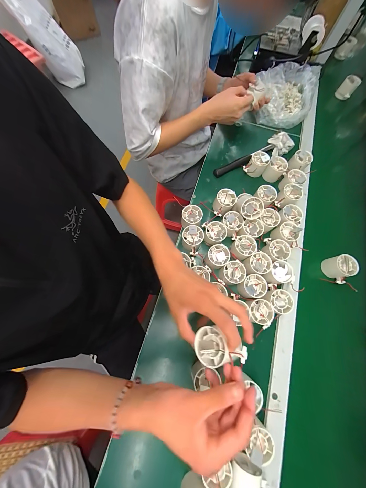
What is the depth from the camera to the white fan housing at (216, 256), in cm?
45.8
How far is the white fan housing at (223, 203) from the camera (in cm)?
50.1
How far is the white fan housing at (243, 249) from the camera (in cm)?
46.3
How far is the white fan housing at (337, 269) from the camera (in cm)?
47.0
